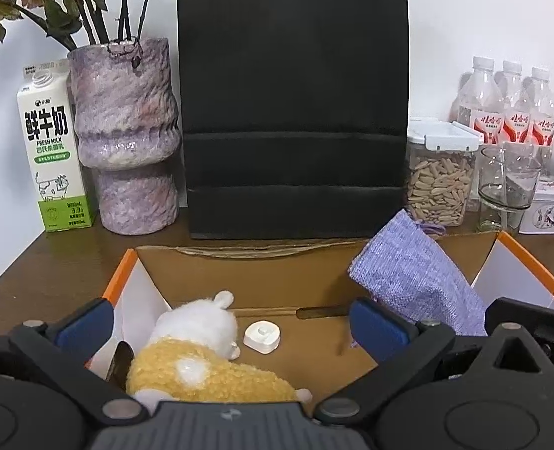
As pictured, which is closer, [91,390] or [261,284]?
[91,390]

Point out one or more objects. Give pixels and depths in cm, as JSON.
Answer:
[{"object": "plush toy", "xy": [208, 365], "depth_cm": 19.9}, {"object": "box", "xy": [531, 259], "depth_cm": 25.8}, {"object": "black paper bag", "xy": [293, 94], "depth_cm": 38.6}]

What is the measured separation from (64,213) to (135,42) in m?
0.25

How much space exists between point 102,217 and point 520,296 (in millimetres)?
486

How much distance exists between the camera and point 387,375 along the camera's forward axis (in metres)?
0.07

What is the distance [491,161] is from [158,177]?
434 mm

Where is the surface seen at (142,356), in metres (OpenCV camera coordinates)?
(-0.078, 0.079, 0.201)

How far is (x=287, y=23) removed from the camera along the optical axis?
0.35m

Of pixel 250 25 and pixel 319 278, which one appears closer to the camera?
pixel 319 278

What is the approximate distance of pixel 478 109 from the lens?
0.45 m

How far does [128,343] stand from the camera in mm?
227

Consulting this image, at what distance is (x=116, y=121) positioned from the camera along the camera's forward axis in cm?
37.0

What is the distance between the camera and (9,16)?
28.0cm

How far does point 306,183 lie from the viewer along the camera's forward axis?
1.401ft

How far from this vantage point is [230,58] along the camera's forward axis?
36.8cm

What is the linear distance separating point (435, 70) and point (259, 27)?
280mm

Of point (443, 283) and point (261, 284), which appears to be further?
point (261, 284)

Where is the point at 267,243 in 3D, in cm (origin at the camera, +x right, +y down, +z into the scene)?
(-1.2, 2.2, 44.7)
